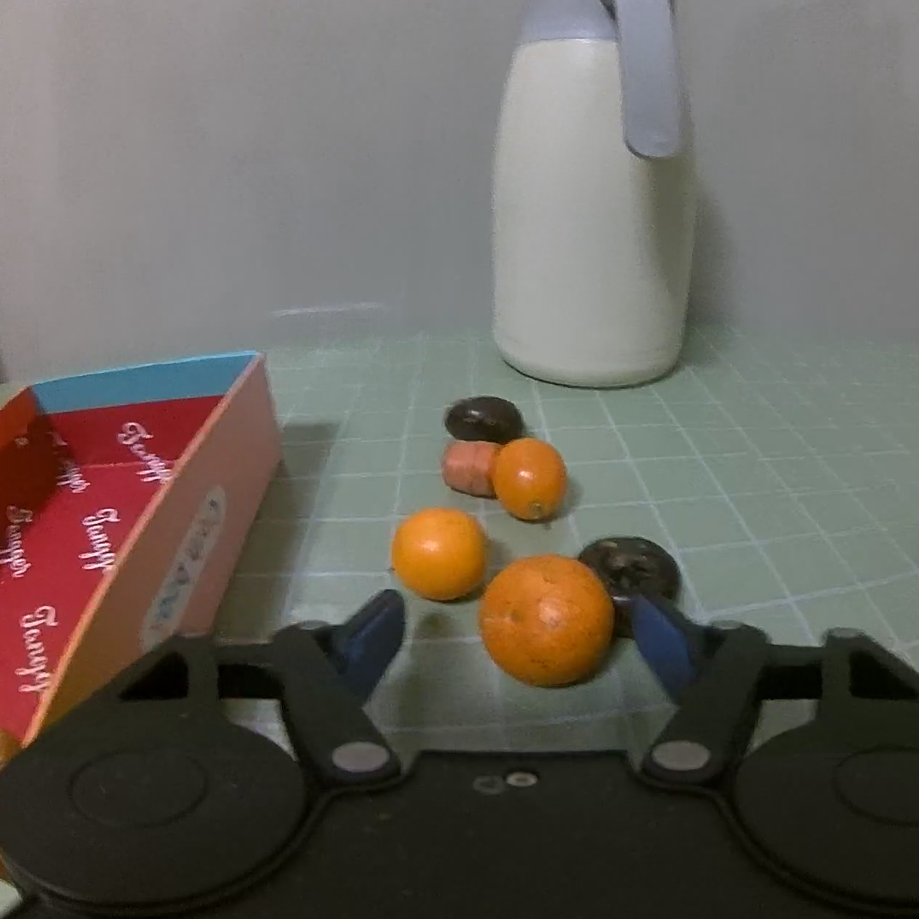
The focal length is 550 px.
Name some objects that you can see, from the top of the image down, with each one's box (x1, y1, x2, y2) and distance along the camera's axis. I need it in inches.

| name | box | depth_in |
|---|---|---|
| dark brown mushroom | [444, 396, 525, 444] | 9.9 |
| orange fruit | [492, 438, 568, 521] | 8.3 |
| orange fruit | [392, 508, 488, 601] | 6.8 |
| dark brown mushroom | [578, 537, 681, 637] | 6.7 |
| orange fruit | [478, 554, 614, 687] | 5.4 |

